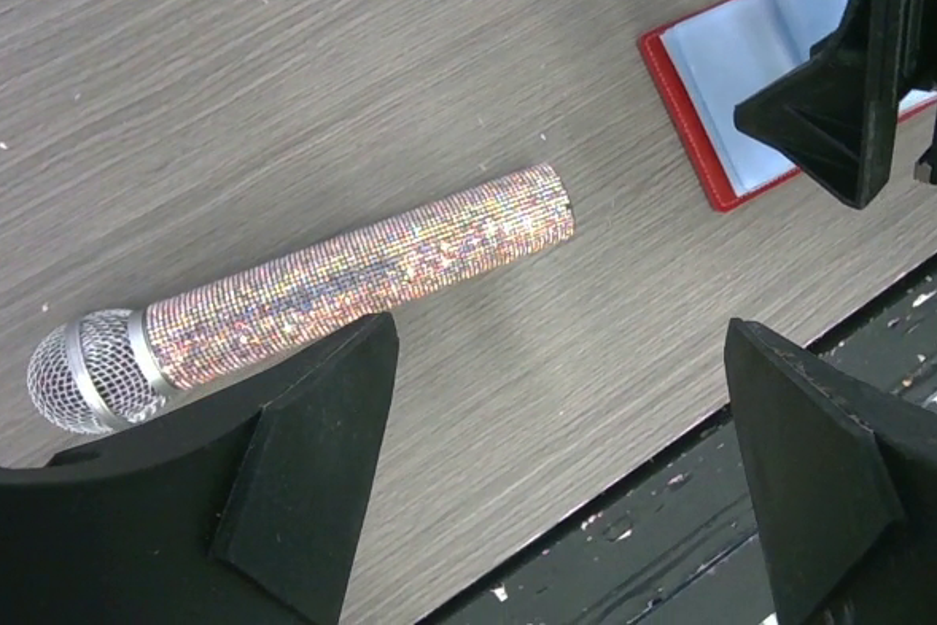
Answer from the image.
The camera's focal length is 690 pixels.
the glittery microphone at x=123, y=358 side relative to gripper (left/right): Left
